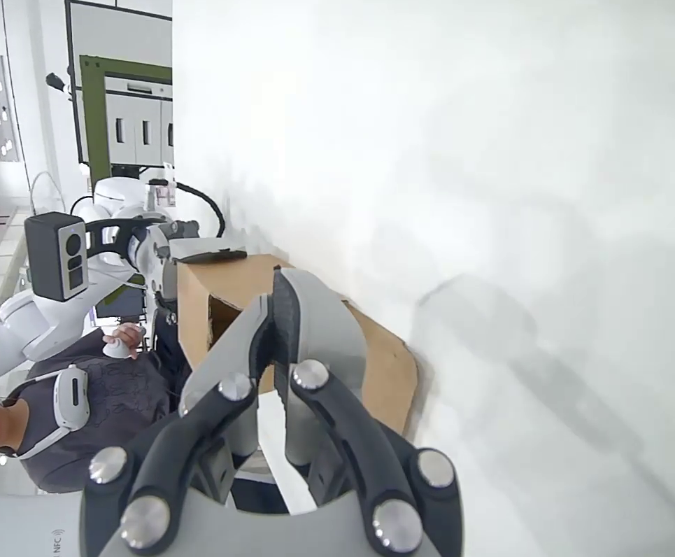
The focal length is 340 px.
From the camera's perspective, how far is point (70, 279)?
0.237 metres

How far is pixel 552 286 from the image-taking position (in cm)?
11.3

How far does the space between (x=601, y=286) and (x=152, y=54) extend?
73.21 inches

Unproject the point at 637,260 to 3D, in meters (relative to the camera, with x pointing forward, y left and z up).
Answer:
(0.094, -0.079, 0.005)

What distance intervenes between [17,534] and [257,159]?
1.656ft

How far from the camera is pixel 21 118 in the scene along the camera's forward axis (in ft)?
15.826

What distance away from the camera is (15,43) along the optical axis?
4.403 m

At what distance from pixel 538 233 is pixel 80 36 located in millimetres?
1912

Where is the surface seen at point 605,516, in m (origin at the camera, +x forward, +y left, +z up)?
(0.102, -0.083, -0.073)

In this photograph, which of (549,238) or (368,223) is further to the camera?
(368,223)

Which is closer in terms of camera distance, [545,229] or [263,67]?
[545,229]

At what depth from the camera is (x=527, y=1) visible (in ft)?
0.353

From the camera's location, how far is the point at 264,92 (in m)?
0.276

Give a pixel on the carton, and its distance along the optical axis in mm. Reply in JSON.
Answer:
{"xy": [390, 370], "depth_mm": 167}

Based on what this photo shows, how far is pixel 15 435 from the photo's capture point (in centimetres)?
68.2

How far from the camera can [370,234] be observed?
18.5cm

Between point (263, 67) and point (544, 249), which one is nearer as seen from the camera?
point (544, 249)

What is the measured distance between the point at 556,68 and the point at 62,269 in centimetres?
31.0
